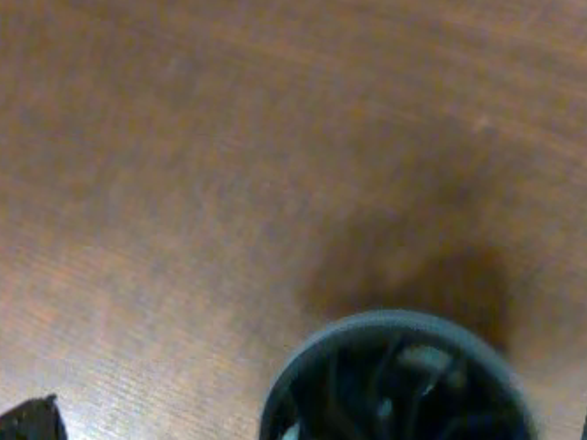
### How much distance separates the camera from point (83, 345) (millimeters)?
149 mm

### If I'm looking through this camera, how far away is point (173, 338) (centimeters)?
14.2 cm

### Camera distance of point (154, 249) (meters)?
0.144 m

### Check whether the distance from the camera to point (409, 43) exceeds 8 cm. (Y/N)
Y

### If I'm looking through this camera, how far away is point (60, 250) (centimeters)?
15.2 cm

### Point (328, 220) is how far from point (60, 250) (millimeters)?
72 mm

